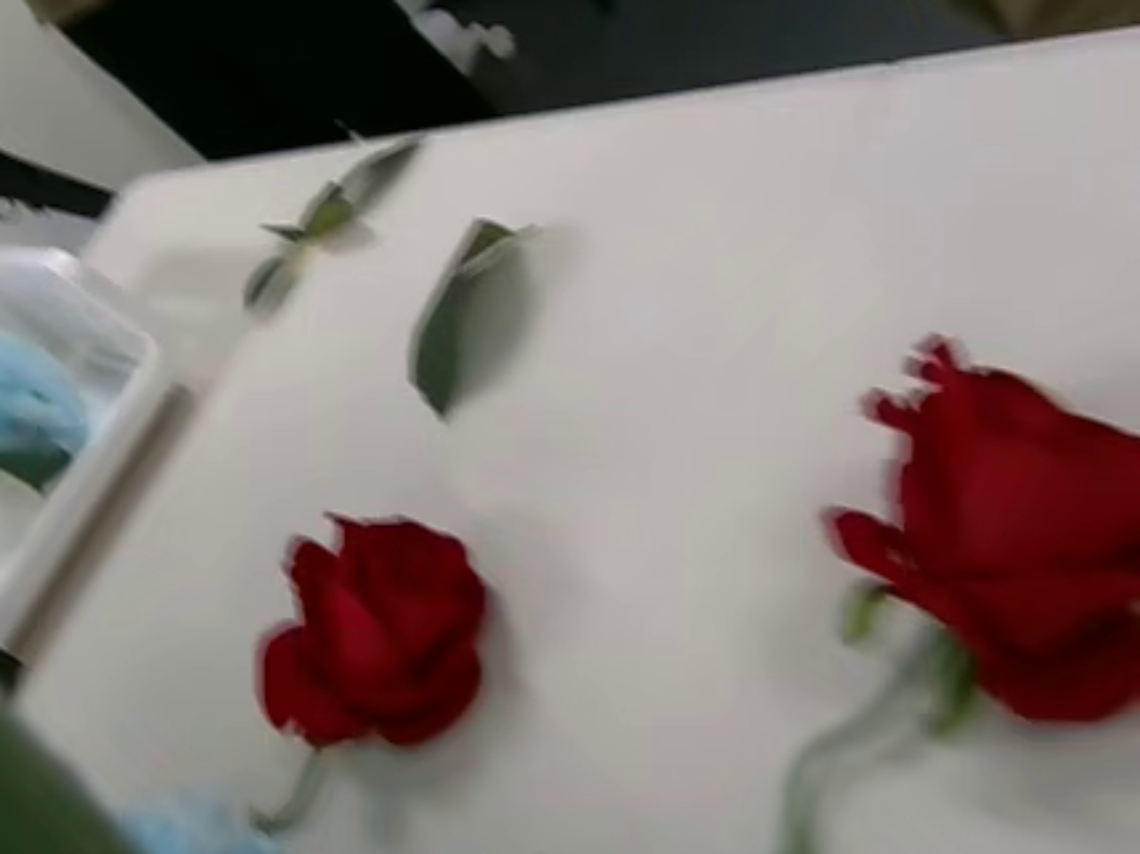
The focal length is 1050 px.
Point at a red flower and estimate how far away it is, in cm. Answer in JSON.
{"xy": [1032, 537], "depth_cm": 23.8}
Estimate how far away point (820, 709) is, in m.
0.303
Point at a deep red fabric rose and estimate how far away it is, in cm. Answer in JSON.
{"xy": [391, 629], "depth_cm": 36.6}
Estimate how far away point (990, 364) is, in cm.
32.8
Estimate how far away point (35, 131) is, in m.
2.343
